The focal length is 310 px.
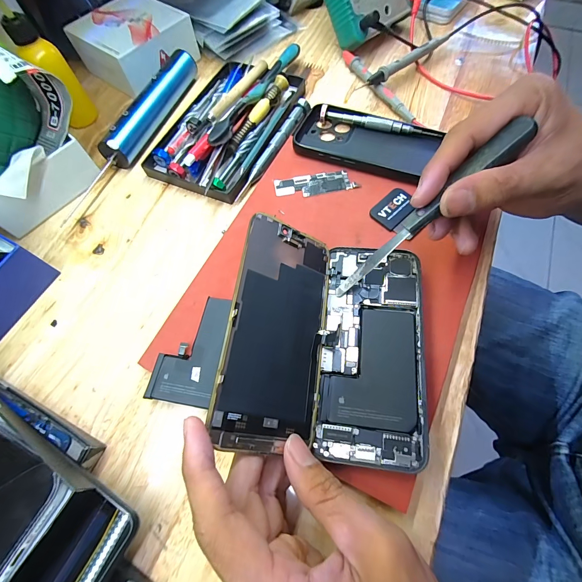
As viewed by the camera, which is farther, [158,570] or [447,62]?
[447,62]

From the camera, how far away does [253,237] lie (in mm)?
197

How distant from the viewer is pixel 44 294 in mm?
251

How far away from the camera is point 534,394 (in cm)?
34.8

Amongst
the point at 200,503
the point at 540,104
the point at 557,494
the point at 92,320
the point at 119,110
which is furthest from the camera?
the point at 119,110

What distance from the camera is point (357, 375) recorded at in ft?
0.648

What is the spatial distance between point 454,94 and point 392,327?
0.284 metres

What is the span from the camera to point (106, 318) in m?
0.241

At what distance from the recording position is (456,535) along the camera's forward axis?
0.276 meters

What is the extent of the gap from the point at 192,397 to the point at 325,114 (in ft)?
0.936

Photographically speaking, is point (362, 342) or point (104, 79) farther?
point (104, 79)

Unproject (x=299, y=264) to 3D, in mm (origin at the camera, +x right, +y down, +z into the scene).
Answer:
(6, -18, 212)

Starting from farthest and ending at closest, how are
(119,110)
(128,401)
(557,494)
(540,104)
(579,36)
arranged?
(579,36)
(119,110)
(557,494)
(128,401)
(540,104)

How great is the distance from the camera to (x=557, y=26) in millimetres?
1545

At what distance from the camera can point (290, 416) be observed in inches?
6.95

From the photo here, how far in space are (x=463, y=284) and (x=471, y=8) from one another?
1.286ft

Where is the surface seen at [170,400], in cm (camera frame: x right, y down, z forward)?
(-7.9, 7.1, 20.0)

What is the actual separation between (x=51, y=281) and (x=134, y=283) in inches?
2.82

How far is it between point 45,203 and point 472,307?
1.191 feet

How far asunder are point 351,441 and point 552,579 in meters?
0.251

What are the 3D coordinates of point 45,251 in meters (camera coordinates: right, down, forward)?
(-0.218, -0.035, 0.272)

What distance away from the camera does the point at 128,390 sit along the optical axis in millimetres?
216

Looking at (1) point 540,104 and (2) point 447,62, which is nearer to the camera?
(1) point 540,104
